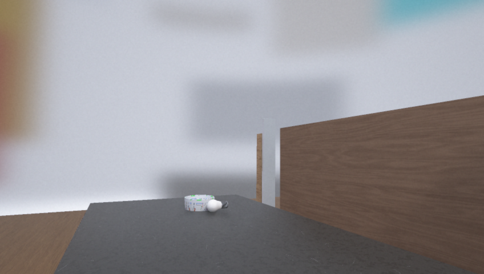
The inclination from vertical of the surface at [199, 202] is 1 degree.
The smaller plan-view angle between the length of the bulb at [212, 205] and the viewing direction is 59 degrees.
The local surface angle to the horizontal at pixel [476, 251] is 90 degrees.
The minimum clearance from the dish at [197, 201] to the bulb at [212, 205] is 1.0 cm.
